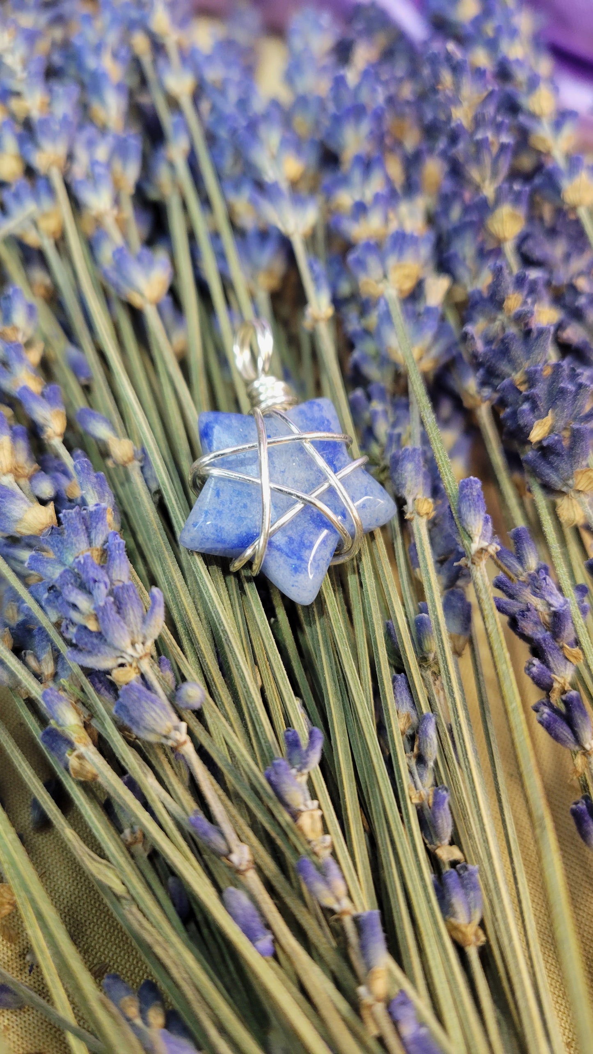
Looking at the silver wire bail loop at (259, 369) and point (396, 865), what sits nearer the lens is point (396, 865).
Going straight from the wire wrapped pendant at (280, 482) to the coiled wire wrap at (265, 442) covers 0.4 centimetres.
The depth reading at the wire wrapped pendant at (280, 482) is 9.7 centimetres.
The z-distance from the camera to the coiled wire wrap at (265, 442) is 9.6 centimetres.
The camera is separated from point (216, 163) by 12.9 centimetres.
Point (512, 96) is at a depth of 12.7 centimetres.
